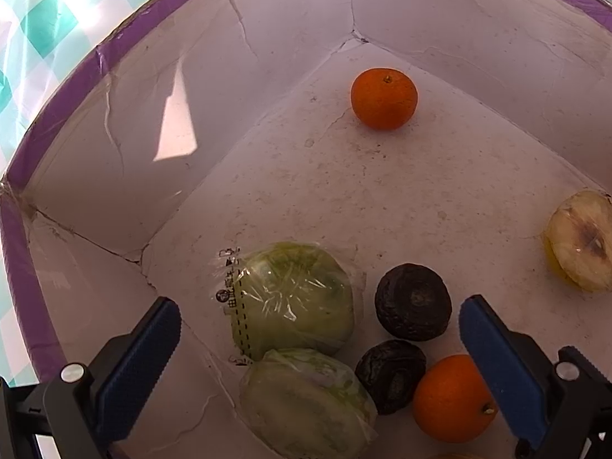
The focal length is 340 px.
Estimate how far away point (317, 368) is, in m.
0.115
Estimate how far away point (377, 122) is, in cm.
20.2
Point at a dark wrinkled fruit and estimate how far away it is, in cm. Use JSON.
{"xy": [392, 367], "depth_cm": 14.0}
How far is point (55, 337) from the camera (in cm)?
7.8
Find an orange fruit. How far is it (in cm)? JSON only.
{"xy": [382, 94], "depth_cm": 19.1}
